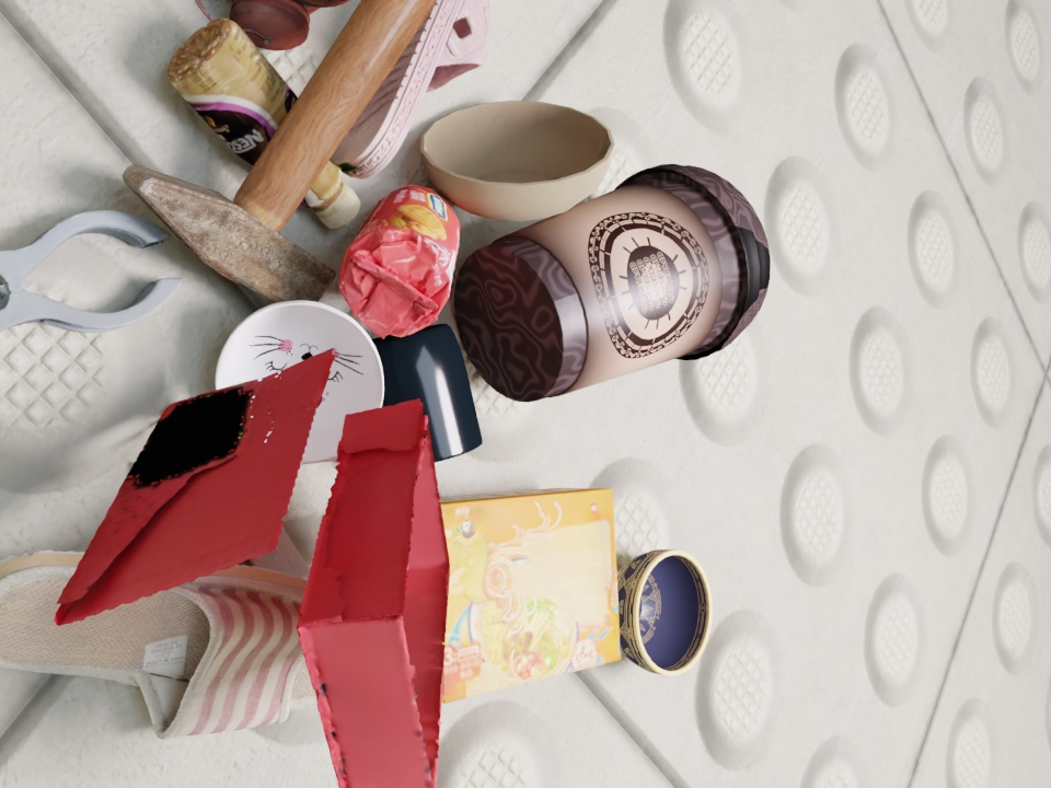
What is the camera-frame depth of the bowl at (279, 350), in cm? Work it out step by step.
Opposite edges: (260, 308), (376, 408)
Actual size parallel to the image plane ≈ 10.6 cm
Apparent size = √((376 − 260)² + (408 − 308)²) = 153 px
Focal length ≈ 1000 px
Distance from the camera = focal length × actual size / apparent size = 1000 × 10.6 / 153 = 69.3 cm
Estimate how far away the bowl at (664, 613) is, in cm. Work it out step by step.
Opposite edges: (665, 550), (665, 675)
Actual size parallel to the image plane ≈ 11.6 cm
Apparent size = 675 − 550 = 125 px
Distance from the camera = focal length × actual size / apparent size = 1000 × 11.6 / 125 = 92.8 cm
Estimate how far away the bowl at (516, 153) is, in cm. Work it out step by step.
Opposite edges: (420, 150), (612, 150)
Actual size parallel to the image plane ≈ 15.5 cm
Apparent size = 612 − 420 = 192 px
Distance from the camera = focal length × actual size / apparent size = 1000 × 15.5 / 192 = 80.7 cm
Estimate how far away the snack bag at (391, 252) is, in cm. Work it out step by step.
Opposite edges: (405, 185), (405, 336)
Actual size parallel to the image plane ≈ 11.0 cm
Apparent size = 336 − 185 = 151 px
Distance from the camera = focal length × actual size / apparent size = 1000 × 11.0 / 151 = 72.8 cm
